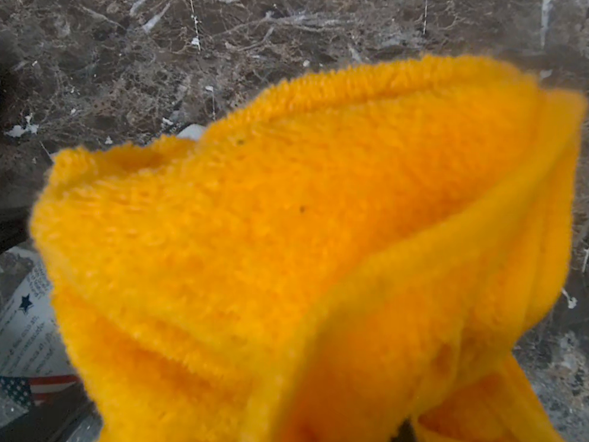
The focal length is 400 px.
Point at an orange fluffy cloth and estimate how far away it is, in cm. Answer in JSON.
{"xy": [305, 273], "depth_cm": 6.6}
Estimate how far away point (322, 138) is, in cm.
7.0
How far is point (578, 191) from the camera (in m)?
0.20
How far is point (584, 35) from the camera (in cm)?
21.6
